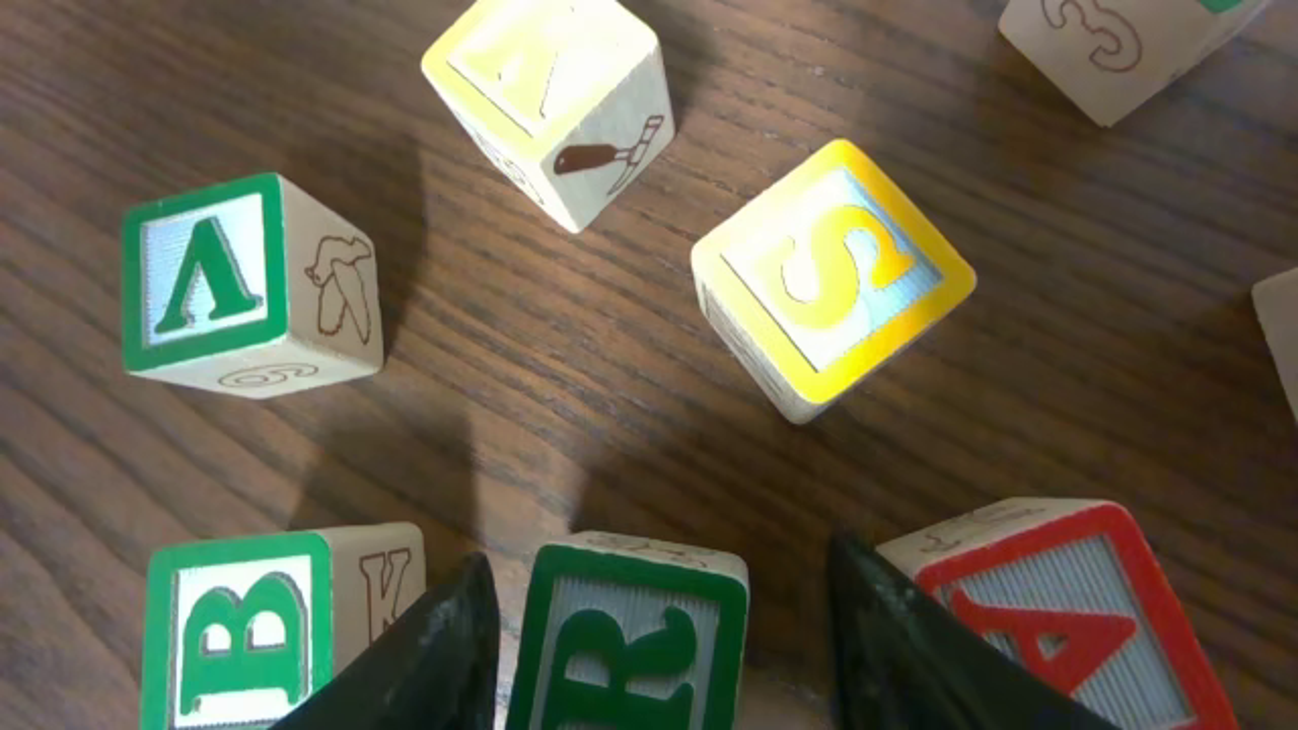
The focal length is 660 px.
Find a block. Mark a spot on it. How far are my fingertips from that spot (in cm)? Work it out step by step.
Where the fingertips would meet: at (641, 603), depth ≈ 9.5 cm
Block: at (832, 274), depth ≈ 9.3 cm
Ahead = object depth − fingertip depth = 9.3 − 9.5 = -0.2 cm
Right of the fingertips ≈ 2.7 cm
Down from the fingertips ≈ -4.7 cm
Total distance = √(ahead² + right² + down²) = √((-0.2)² + 2.7² + (-4.7)²) = 5.4 cm
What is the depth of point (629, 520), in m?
0.12
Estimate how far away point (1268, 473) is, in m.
0.11
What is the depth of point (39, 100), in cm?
16.0
